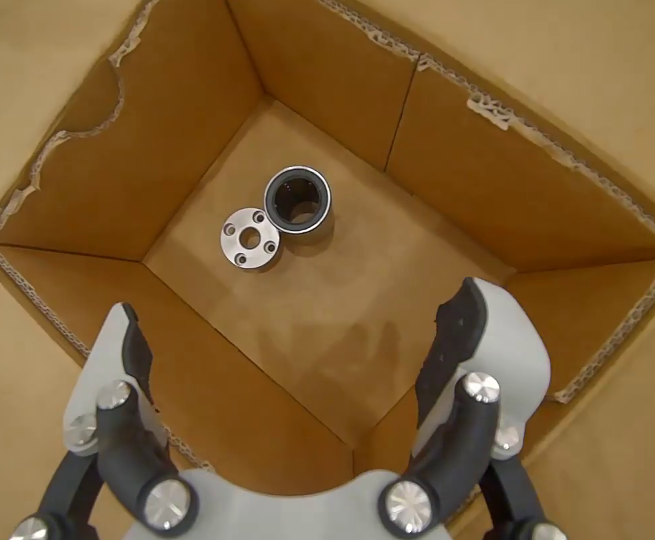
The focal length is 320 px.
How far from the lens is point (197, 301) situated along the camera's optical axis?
12.29 inches

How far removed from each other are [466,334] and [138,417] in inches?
3.45

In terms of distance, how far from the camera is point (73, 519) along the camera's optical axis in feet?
0.20

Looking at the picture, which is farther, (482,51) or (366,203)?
(366,203)

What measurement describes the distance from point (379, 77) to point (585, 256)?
0.16 meters

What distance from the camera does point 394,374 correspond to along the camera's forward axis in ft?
0.96

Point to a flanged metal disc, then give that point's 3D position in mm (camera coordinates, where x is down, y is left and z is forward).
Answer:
[250, 239], at (-28, 76, 303)

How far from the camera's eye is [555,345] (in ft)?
0.56

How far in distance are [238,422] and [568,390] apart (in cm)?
19.0

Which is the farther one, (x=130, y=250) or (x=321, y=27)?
(x=130, y=250)

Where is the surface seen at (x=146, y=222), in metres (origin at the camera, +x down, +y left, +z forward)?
(-0.045, 0.173, 0.288)

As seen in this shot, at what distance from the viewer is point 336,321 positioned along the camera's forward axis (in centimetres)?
30.0

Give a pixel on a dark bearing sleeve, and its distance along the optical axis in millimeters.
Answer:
(297, 200), 280 millimeters

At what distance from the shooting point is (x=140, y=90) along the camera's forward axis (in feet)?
0.66

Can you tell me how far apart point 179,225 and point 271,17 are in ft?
0.67

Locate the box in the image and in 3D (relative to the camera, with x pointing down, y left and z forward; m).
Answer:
(186, 79), at (-0.140, 0.105, 0.227)

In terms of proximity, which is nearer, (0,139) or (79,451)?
(79,451)

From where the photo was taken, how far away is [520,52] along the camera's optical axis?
0.461 ft

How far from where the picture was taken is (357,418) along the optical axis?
0.962ft

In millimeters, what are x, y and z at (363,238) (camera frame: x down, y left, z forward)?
(-28, -30, 303)
